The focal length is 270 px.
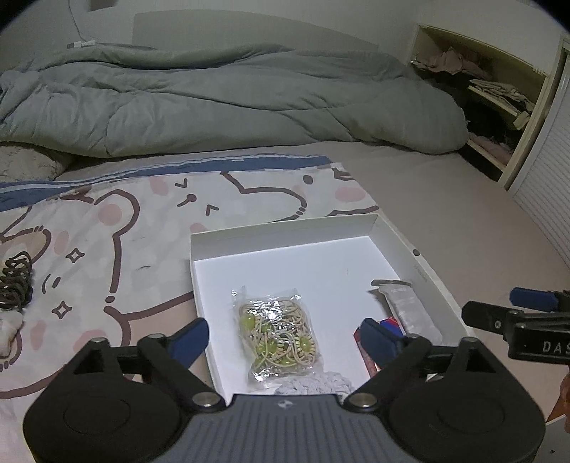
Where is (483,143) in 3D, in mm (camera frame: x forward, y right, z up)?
(920, 963, 562)

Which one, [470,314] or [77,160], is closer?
[470,314]

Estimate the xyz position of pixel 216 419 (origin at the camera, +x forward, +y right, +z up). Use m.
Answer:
(0.054, -0.016, -0.038)

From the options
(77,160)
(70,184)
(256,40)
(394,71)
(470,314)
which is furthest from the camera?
(394,71)

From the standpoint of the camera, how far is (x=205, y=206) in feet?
1.43

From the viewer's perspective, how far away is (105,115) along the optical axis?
463 mm

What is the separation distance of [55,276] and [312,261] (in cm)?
40.8

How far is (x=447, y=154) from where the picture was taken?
3.165 feet

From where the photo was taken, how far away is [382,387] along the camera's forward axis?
0.216 ft

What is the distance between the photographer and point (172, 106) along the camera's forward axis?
0.55 meters

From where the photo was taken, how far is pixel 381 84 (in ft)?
2.85

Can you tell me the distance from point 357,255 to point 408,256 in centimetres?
8.5

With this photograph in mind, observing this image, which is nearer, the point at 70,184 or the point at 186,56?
the point at 70,184

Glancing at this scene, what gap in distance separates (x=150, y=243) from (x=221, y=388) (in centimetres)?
24.0

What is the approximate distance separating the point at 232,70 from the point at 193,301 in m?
0.73

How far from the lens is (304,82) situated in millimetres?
680

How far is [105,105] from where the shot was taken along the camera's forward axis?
0.47 metres

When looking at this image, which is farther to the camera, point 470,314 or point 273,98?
point 273,98

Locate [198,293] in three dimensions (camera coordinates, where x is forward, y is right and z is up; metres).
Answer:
(0.310, -0.103, -0.040)

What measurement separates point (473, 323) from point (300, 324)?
188 millimetres

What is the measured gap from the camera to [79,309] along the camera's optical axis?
0.27 metres

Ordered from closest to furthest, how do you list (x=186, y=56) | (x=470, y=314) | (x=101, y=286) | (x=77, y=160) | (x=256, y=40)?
(x=470, y=314) → (x=101, y=286) → (x=77, y=160) → (x=186, y=56) → (x=256, y=40)

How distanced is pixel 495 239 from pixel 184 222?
78.9 centimetres
